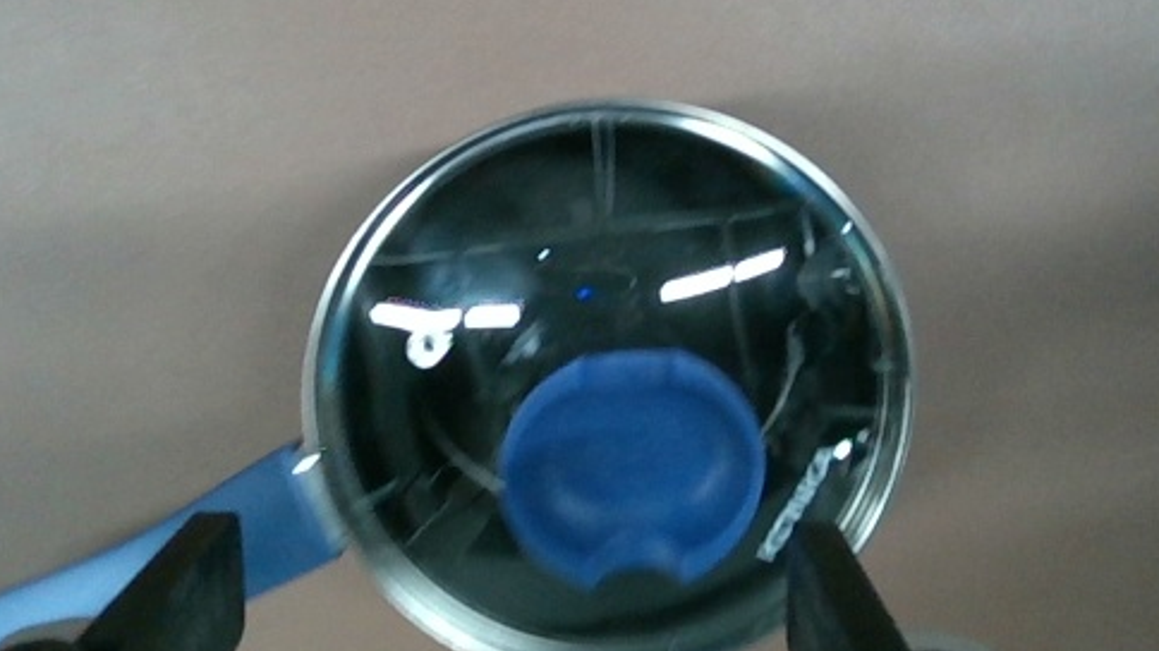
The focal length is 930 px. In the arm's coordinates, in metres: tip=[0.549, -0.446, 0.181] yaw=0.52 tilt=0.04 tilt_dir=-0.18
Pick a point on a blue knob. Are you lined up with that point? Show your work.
Blue knob: pixel (638, 465)
Where the gripper would land: (523, 473)
Gap right in the image ≈ 0.027 m
Gap up in the image ≈ 0.001 m
Image right, in the arm's axes = (cos(yaw), sin(yaw)) = (cos(0.52), sin(0.52)) = (0.868, 0.497)
Image up, in the arm's axes = (-sin(yaw), cos(yaw)) = (-0.497, 0.868)
Move = gap right × image right + gap up × image up = 0.027 × (0.868, 0.497) + 0.001 × (-0.497, 0.868) = (0.023, 0.014) m
Goal = tip + move = (0.549, -0.446) + (0.023, 0.014) = (0.572, -0.432) m
Distance to move = √(0.023² + 0.014²) = 0.027 m
Lined up (within 0.02 m)? 0.027 ≥ 0.02, so no
